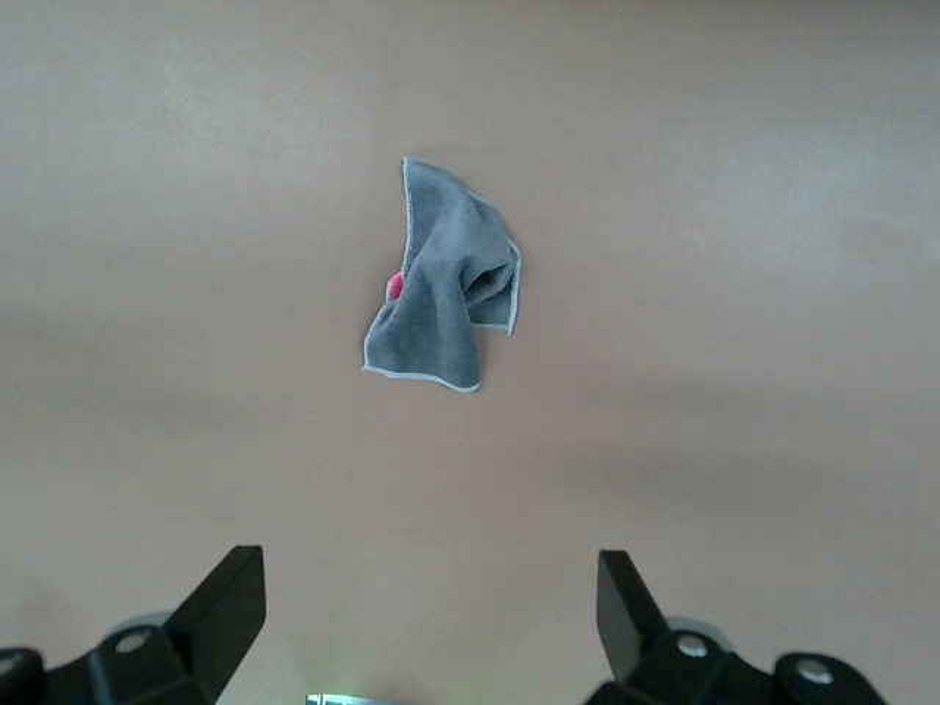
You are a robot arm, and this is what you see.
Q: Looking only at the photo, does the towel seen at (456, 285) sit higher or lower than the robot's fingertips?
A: Higher
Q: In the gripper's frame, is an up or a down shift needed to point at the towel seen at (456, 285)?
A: Up
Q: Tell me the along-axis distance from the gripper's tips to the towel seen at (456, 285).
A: About 36 cm
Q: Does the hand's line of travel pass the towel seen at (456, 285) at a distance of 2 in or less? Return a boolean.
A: False
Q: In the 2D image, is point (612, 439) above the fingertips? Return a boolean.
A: True
